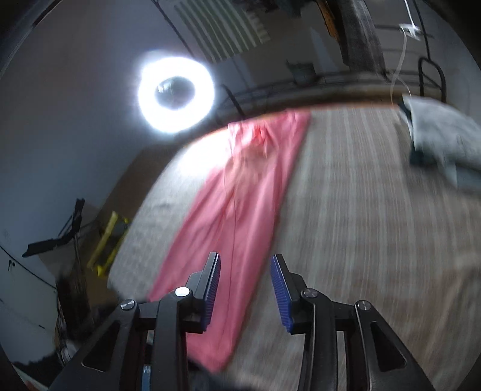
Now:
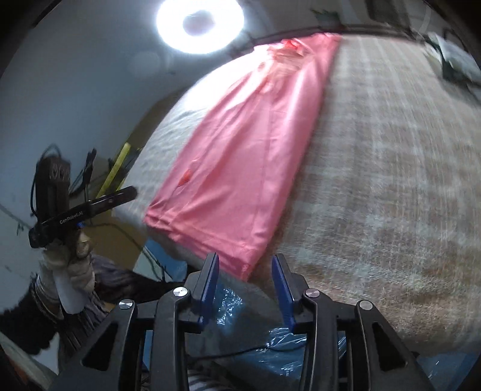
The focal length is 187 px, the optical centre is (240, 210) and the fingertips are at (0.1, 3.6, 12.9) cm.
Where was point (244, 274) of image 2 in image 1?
[219, 368]
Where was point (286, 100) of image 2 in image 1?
[247, 223]
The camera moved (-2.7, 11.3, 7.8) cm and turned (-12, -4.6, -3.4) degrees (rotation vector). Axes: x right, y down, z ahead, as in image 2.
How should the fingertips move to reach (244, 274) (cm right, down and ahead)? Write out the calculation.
Same point in image 1: (219, 368)
Lens distortion: too large to triangulate
Depth ≈ 14.2 cm
Right of the camera ≈ 0.4 cm
Down from the camera ≈ 5.1 cm
From the fingertips = (right, down, depth) - fingertips = (0.4, 5.1, 14.2) - (0.1, 3.6, 12.9) = (0.3, 1.5, 1.3) cm
Between the fingers? maybe
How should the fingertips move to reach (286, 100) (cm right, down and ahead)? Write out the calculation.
Same point in image 1: (247, 223)
Lens distortion: too large to triangulate
Depth ≈ 20.4 cm
Right of the camera ≈ 5.9 cm
Down from the camera ≈ -14.1 cm
From the fingertips = (right, down, depth) - fingertips = (5.9, -14.1, 20.4) - (0.1, 3.6, 12.9) = (5.8, -17.7, 7.5) cm
Between the fingers? no
